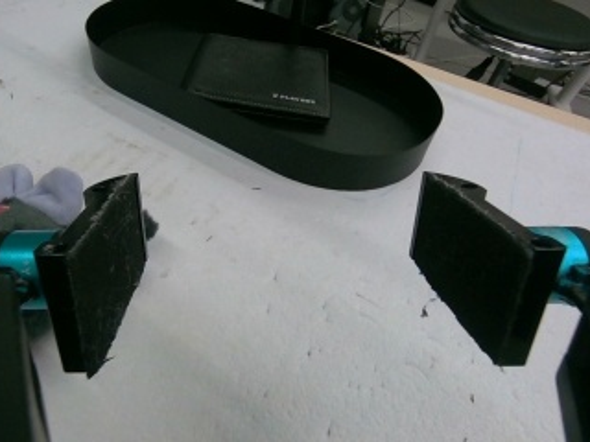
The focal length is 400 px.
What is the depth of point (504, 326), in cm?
7.8
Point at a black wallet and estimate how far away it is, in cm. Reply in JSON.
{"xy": [264, 78], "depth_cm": 31.3}
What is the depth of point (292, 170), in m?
0.256
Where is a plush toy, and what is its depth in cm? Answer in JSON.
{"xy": [10, 205], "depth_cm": 16.0}
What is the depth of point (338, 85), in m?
0.348
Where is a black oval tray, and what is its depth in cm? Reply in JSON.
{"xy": [401, 113], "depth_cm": 32.1}
